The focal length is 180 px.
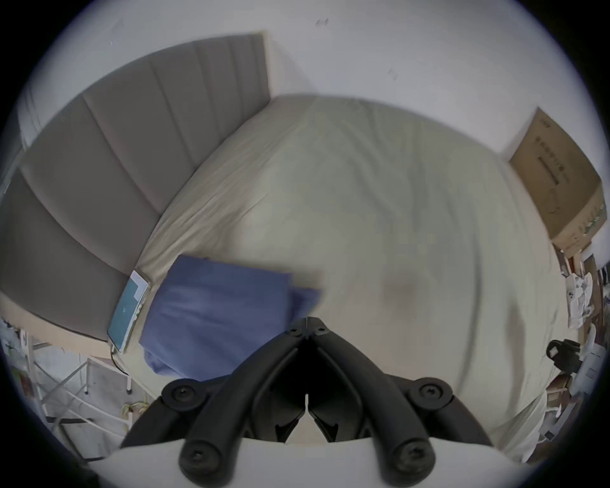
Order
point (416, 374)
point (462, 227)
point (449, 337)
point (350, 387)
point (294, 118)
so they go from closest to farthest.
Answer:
point (350, 387)
point (416, 374)
point (449, 337)
point (462, 227)
point (294, 118)

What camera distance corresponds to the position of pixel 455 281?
0.26 m

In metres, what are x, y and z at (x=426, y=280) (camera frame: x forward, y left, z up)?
(0.261, -0.207, -0.061)

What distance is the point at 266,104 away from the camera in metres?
0.67

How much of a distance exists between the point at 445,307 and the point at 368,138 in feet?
1.65

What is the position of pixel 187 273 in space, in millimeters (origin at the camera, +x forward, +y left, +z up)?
(235, 178, -43)

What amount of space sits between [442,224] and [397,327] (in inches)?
9.79

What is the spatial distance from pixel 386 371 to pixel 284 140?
571 millimetres

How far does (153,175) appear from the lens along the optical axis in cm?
29.3

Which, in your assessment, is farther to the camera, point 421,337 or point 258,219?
point 258,219

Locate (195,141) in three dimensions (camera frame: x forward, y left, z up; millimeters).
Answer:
(388, 303, 285)

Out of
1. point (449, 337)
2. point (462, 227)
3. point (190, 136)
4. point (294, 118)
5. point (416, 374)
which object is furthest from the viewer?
point (294, 118)

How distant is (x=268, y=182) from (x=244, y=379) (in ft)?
1.21

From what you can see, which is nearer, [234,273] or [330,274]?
[234,273]

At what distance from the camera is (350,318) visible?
23.7cm

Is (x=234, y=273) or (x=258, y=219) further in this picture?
(x=258, y=219)

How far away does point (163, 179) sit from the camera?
32.6 cm

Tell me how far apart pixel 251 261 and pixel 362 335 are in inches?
7.91

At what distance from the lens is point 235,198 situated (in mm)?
349

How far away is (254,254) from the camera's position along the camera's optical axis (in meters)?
0.29

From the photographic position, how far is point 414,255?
11.16 inches

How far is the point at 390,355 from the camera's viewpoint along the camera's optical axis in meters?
0.21

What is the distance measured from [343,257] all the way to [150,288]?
354 millimetres
